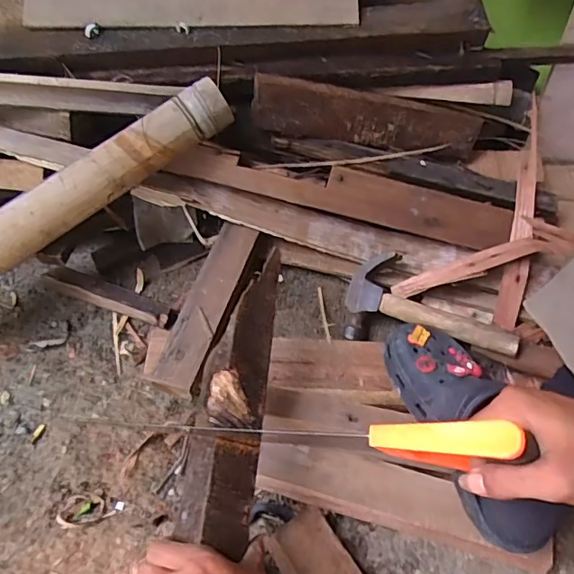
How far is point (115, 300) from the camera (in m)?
0.697
